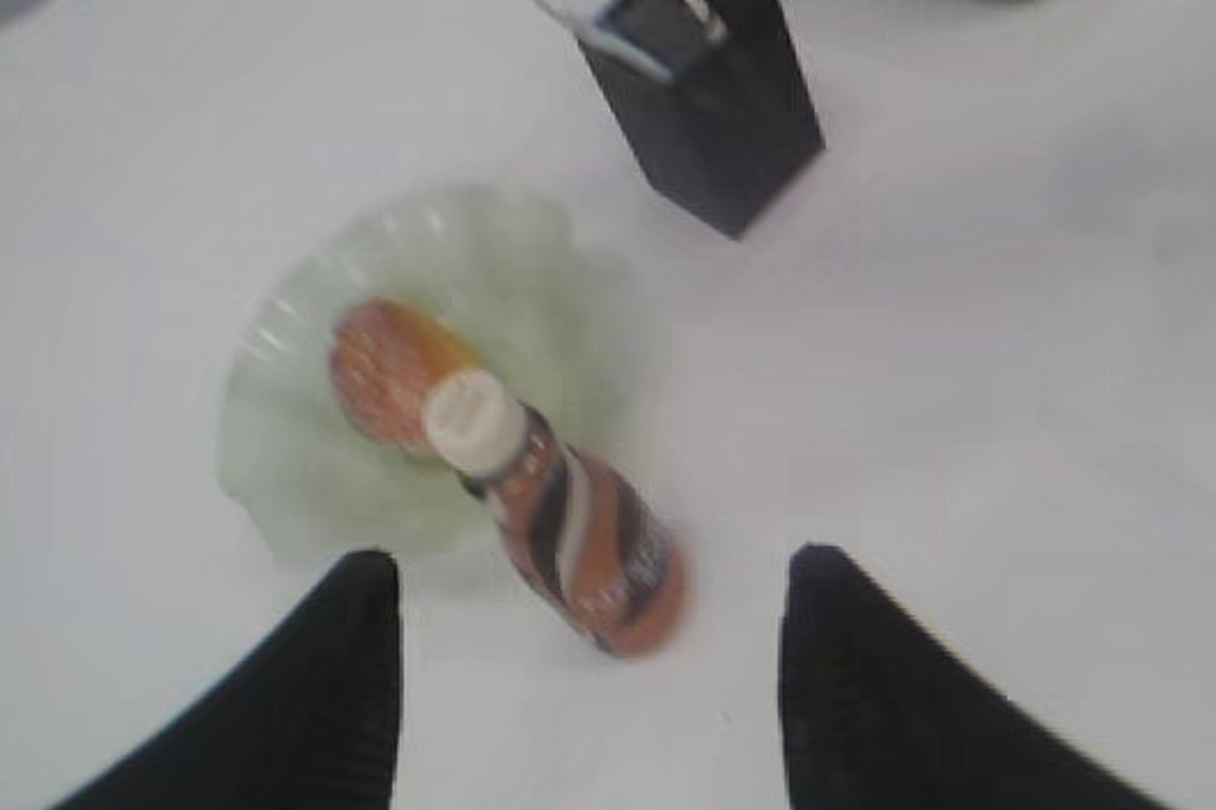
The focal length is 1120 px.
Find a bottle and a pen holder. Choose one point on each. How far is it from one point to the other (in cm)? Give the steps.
Bottle: pixel (567, 542), depth ≈ 41.3 cm
Pen holder: pixel (716, 95), depth ≈ 52.3 cm
Gap in the image plane ≈ 19.9 cm
Depth gap = 52.3 - 41.3 = 11.0 cm
Total distance = √(gap in the image plane² + depth gap²) = √(19.9² + 11.0²) = 22.7 cm
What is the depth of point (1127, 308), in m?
0.483
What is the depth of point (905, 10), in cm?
63.3
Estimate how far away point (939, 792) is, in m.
0.074
